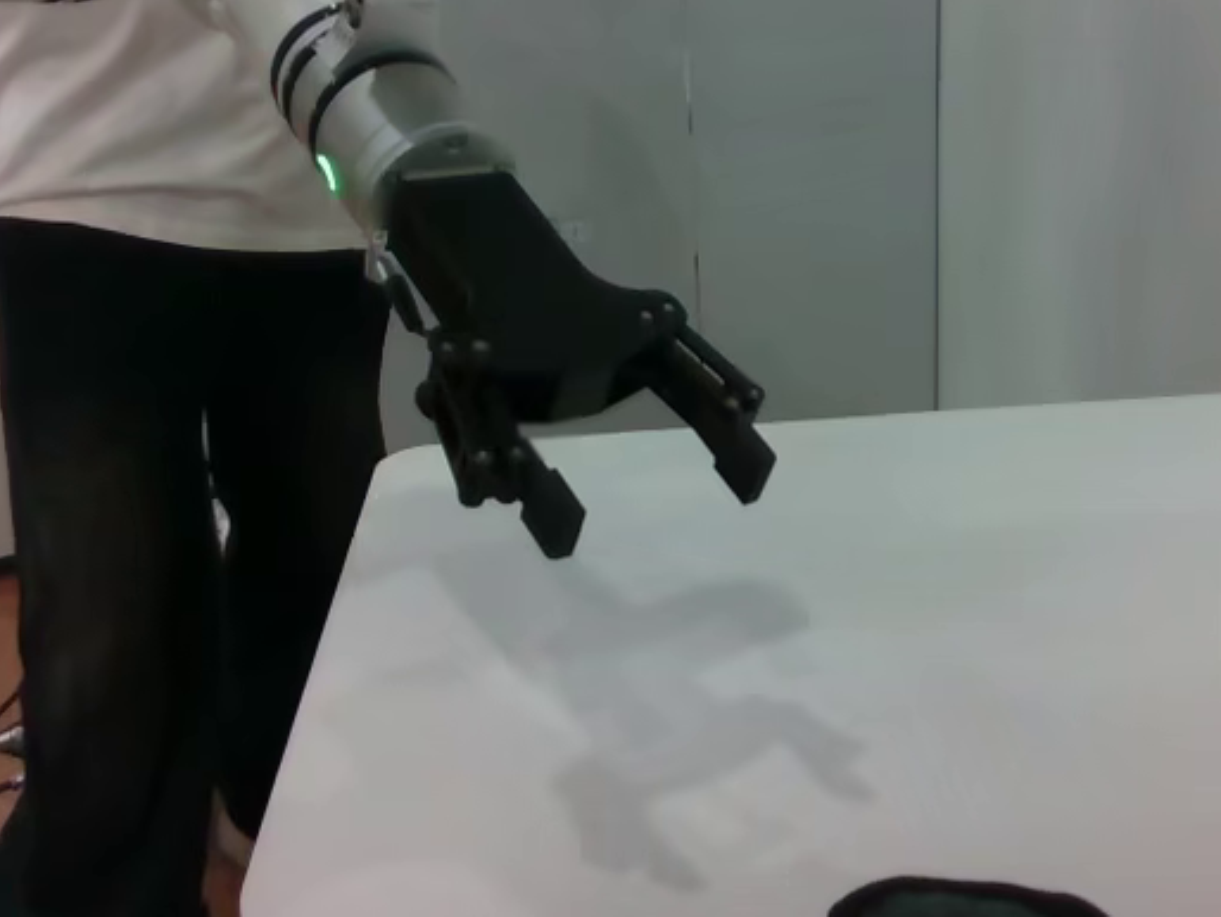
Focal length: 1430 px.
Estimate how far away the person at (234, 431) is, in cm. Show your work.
True size ≈ 32.9 cm
Edges: (5, 431), (381, 431)
Size in the image = 381 − 5 = 376 px
Distance from the camera = focal length × true size / size in the image = 1430 × 32.9 / 376 = 125.1 cm
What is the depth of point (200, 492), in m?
1.304
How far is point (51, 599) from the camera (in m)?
1.227
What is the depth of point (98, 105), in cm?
106.4
